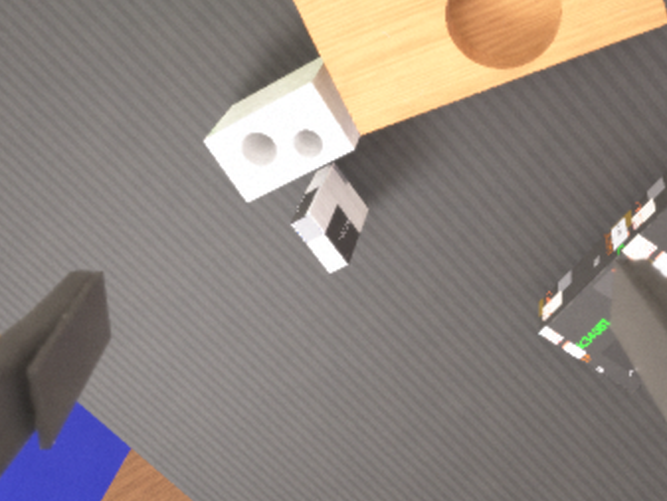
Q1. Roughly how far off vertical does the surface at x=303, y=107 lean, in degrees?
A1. 90

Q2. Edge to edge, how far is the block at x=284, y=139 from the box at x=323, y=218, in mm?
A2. 16

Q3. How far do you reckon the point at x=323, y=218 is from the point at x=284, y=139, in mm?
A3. 47

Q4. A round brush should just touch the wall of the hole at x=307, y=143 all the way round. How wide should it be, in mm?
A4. 17

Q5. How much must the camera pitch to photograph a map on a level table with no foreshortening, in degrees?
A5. 35

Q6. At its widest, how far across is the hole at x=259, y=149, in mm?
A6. 20

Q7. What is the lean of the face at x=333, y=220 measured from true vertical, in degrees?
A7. 0

